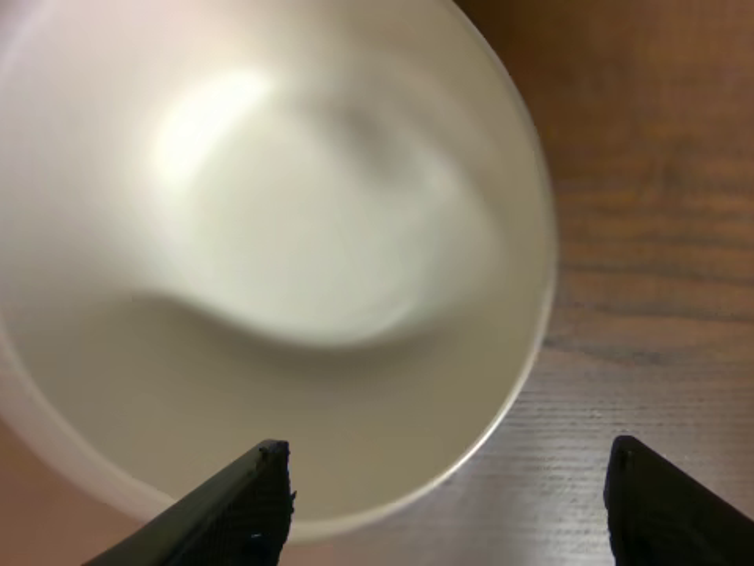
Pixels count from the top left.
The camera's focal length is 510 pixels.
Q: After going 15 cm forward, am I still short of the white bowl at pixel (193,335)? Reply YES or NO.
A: NO
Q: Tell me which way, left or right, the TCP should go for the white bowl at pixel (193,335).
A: Left
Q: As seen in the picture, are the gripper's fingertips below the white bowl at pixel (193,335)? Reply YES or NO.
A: YES
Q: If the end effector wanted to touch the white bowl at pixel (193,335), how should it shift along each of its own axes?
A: Left by 9.7 cm, down by 3.6 cm and forward by 10.2 cm
